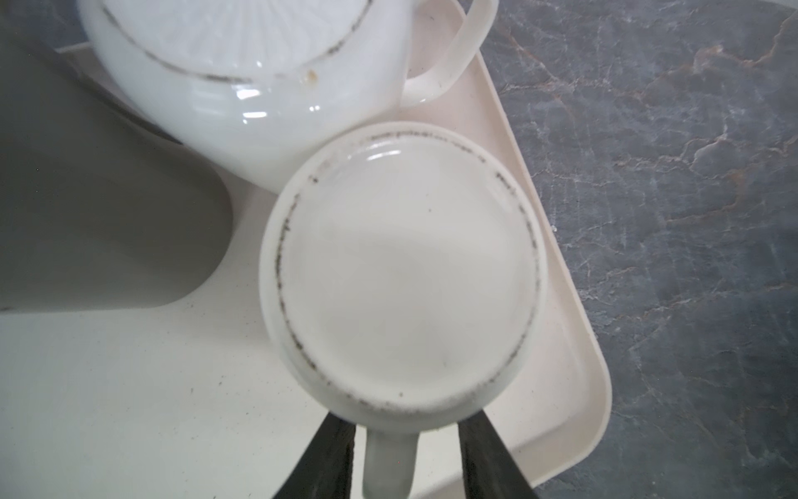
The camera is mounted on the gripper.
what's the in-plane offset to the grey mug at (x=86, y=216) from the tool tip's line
8.9cm to the left, 6.0cm up.
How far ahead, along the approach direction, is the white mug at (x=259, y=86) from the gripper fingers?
About 0.8cm.
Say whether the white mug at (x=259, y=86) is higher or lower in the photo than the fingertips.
Higher.
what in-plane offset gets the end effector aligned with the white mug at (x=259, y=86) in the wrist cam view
3.2cm to the left, 9.0cm up.
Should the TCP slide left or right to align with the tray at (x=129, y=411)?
Left.
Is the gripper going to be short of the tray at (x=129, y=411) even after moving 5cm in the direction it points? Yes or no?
No.
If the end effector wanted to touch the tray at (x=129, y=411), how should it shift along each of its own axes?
13.1cm to the left, 3.6cm down, 2.5cm forward.
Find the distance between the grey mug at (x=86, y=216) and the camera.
About 7.8cm.
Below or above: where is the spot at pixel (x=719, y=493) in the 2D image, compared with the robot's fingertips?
Below.
